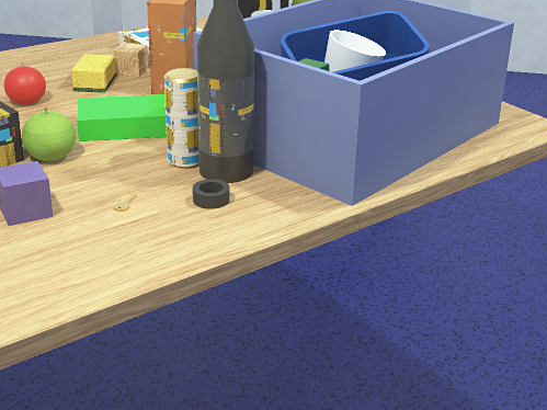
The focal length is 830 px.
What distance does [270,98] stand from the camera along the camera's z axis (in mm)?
1134

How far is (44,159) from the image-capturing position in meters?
1.182

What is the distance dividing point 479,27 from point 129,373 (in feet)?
3.424

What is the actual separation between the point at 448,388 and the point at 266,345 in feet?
1.371

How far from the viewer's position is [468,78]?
4.033ft

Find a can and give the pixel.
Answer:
[182, 117]

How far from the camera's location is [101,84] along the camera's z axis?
143.7cm

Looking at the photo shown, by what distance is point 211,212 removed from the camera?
107.8cm

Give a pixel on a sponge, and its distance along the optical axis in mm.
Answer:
(93,73), 1428 mm

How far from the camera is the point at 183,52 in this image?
1.386m

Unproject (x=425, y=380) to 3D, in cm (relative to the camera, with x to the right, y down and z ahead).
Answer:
(33.3, 38.4, 181.8)

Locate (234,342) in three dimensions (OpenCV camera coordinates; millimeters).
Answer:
(-90, 316, 1924)

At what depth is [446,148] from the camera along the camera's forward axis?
1.252 metres

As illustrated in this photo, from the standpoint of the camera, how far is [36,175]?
3.400 feet

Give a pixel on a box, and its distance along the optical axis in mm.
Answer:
[121,117], 1256 mm

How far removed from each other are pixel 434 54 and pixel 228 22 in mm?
289

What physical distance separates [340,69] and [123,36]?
0.574 m
